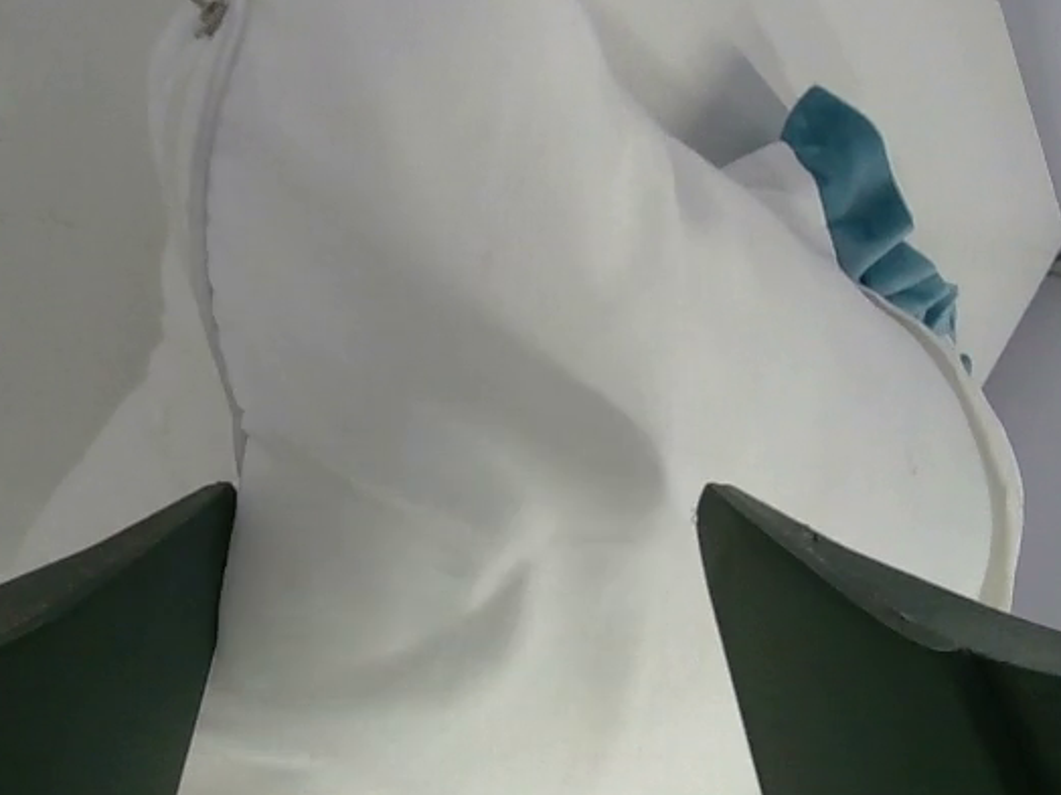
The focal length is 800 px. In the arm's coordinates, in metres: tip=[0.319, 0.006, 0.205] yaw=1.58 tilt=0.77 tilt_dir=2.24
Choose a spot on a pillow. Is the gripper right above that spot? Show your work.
Pillow: pixel (430, 316)
Where the gripper would land: (440, 481)
Error right in the picture ≈ 0.010 m
Error up in the picture ≈ 0.027 m
Picture right, in the arm's axes = (cos(yaw), sin(yaw)) = (cos(1.58), sin(1.58)) = (-0.009, 1.000)
Picture up, in the arm's axes = (-sin(yaw), cos(yaw)) = (-1.000, -0.009)
Move = error right · picture right + error up · picture up = 0.010 · (-0.009, 1.000) + 0.027 · (-1.000, -0.009) = (-0.027, 0.010) m
Goal = tip + move = (0.319, 0.006) + (-0.027, 0.010) = (0.292, 0.016) m
Length of the move = √((-0.027)² + 0.010²) = 0.029 m
Lined up (within 0.02 m)? 0.029 ≥ 0.02, so no
